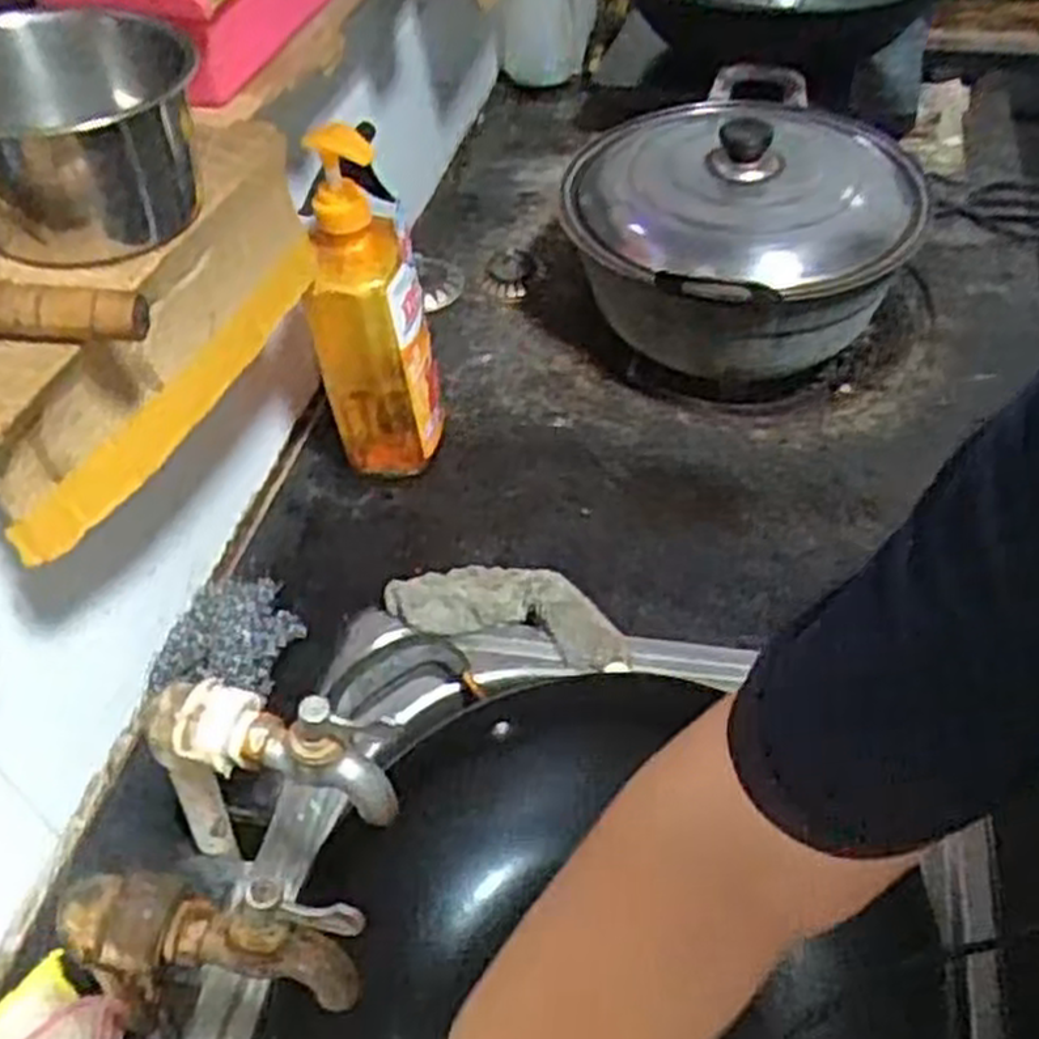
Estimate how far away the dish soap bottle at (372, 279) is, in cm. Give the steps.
Edges: (323, 126), (404, 476)
Real span ~ 26.0 cm
Span in the image = sqrt((404 - 323)**2 + (476 - 126)**2) = 359 px
Focal length ~ 1040 px
Distance = focal length * real span / span in the image = 1040 * 26.0 / 359 = 75.3 cm
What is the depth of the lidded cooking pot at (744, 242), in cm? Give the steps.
Edges: (561, 218), (927, 218)
Real span ~ 32.3 cm
Span in the image = 927 - 561 = 366 px
Distance = focal length * real span / span in the image = 1040 * 32.3 / 366 = 91.8 cm
